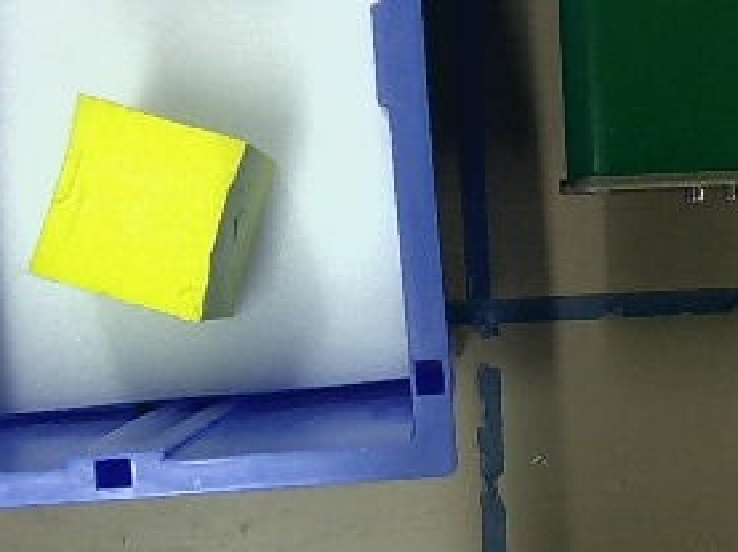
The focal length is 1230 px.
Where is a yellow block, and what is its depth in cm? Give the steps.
Position in the image: (155, 214)
Edges: (128, 302), (180, 123)
Size in pixels = sqrt((180 - 128)**2 + (302 - 123)**2) = 186 px
Physical size ~ 6.2 cm
Depth = focal length * physical size / size in pixels = 1230 * 6.2 / 186 = 41.0 cm
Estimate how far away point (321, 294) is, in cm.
46.1
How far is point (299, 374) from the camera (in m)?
0.46
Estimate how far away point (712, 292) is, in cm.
49.5
